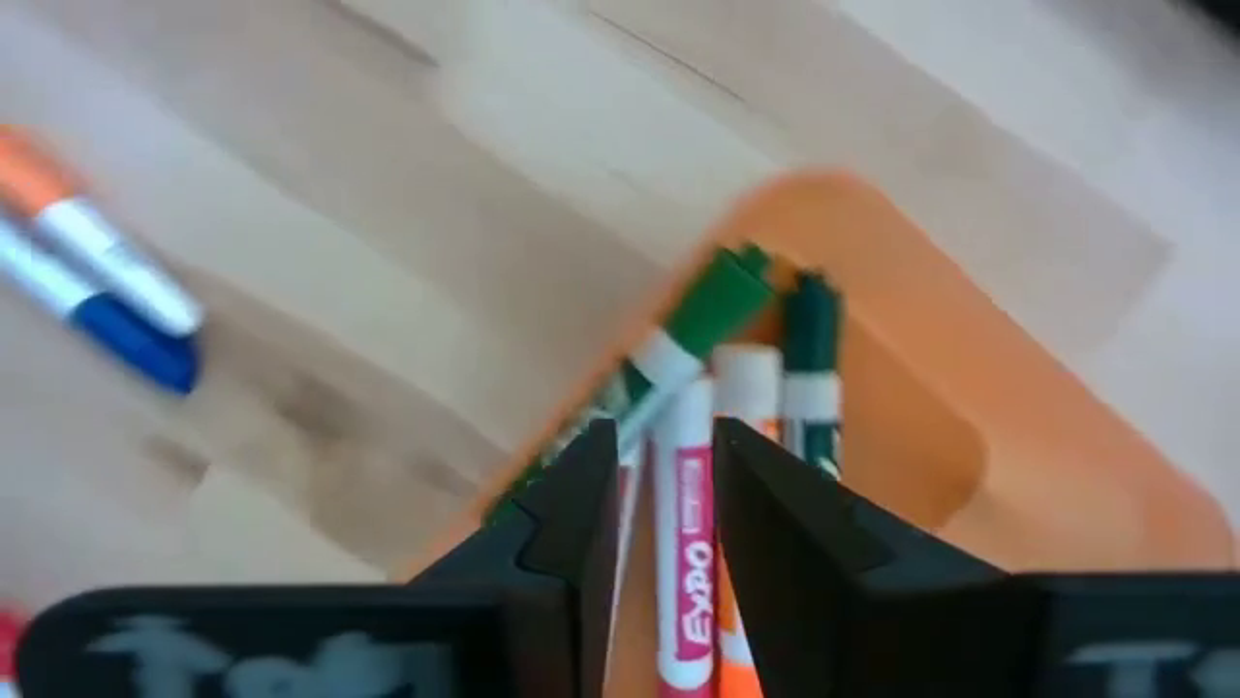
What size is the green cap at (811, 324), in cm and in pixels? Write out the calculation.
Actual size ≈ 2.7 cm
Edge pixels: (811, 274), (811, 371)
Size in pixels = 371 - 274 = 97 px
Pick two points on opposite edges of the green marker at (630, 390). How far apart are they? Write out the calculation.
Actual size ≈ 1.6 cm
Edge pixels: (612, 375), (656, 413)
Size in pixels = √((656 - 612)² + (413 - 375)²) = 58 px
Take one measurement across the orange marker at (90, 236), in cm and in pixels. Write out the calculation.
Actual size ≈ 1.6 cm
Edge pixels: (71, 258), (106, 219)
Size in pixels = √((106 - 71)² + (258 - 219)²) = 52 px
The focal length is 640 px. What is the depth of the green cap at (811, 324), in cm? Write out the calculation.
Distance from the camera = focal length × actual size / size in pixels = 640 × 2.7 / 97 = 17.8 cm
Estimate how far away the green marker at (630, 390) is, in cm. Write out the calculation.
Distance from the camera = focal length × actual size / size in pixels = 640 × 1.6 / 58 = 17.7 cm
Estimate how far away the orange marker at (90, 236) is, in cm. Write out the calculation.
Distance from the camera = focal length × actual size / size in pixels = 640 × 1.6 / 52 = 19.7 cm
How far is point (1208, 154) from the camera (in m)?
0.177
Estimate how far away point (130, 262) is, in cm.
18.8
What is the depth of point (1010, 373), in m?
0.188
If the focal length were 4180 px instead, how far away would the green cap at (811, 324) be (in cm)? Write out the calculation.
Distance from the camera = focal length × actual size / size in pixels = 4180 × 2.7 / 97 = 116.4 cm
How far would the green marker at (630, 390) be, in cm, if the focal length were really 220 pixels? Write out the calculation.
Distance from the camera = focal length × actual size / size in pixels = 220 × 1.6 / 58 = 6.1 cm
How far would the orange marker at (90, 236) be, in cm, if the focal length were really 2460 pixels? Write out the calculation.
Distance from the camera = focal length × actual size / size in pixels = 2460 × 1.6 / 52 = 75.7 cm
